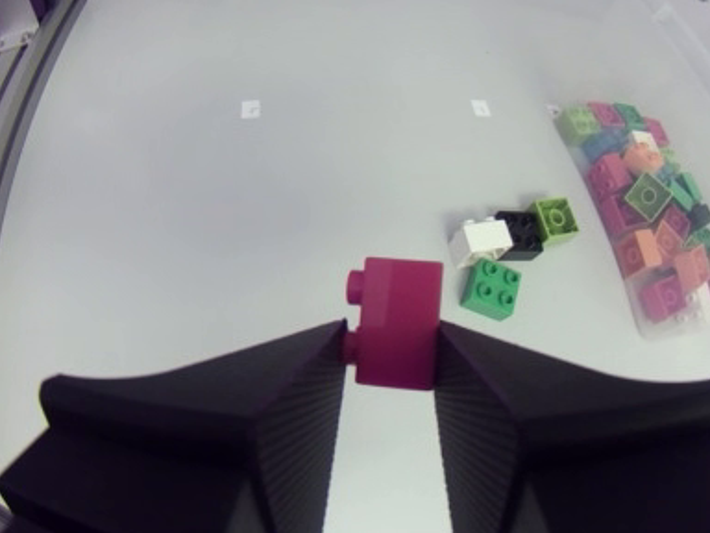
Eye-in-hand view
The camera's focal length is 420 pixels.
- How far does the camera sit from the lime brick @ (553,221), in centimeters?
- Looks like 31 cm.
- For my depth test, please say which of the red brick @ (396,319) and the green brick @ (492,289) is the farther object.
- I think the green brick.
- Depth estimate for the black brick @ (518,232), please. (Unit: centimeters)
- Around 29 cm.
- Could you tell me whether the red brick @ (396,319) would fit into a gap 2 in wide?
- yes
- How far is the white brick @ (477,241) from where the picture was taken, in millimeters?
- It's about 267 mm away.
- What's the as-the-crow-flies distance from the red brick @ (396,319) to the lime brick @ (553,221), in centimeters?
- Estimated: 24 cm.
